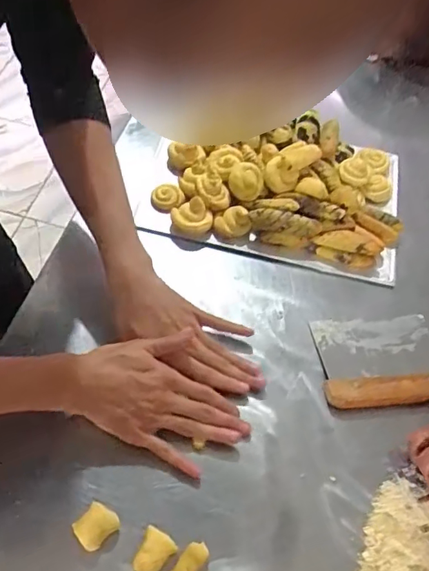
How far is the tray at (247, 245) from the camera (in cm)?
68.9
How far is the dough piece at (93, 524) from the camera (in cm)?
46.3
